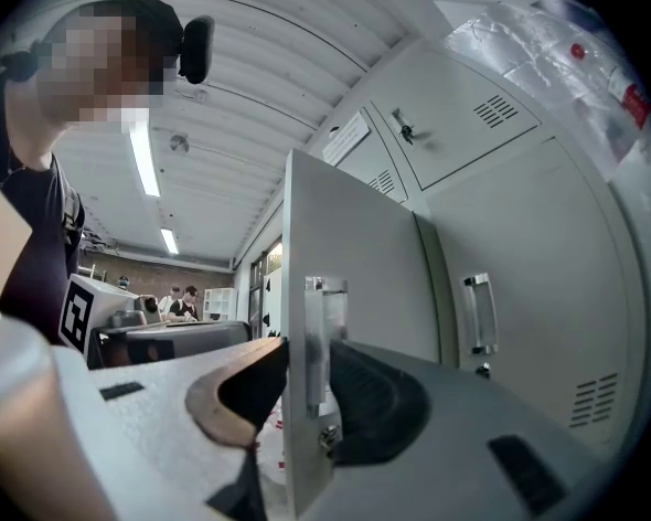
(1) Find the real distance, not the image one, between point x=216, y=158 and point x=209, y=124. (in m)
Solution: Roughly 0.443 meters in a straight line.
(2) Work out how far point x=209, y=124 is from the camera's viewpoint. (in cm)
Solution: 112.6 centimeters, roughly.
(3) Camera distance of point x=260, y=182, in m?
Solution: Around 2.023 meters.
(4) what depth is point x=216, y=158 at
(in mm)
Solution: Point x=216, y=158 sits about 1521 millimeters away.
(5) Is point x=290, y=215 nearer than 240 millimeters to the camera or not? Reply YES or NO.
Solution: YES
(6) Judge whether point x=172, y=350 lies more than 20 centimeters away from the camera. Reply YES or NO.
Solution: NO
